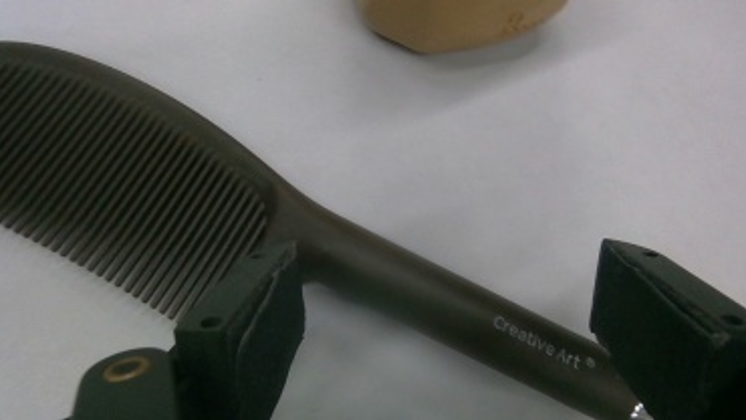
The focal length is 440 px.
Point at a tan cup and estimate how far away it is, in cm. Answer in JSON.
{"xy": [436, 25], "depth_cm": 13.8}
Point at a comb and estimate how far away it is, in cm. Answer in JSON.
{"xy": [115, 176], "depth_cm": 11.9}
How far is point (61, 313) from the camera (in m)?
0.11
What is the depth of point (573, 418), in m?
0.13
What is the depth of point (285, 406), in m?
0.12
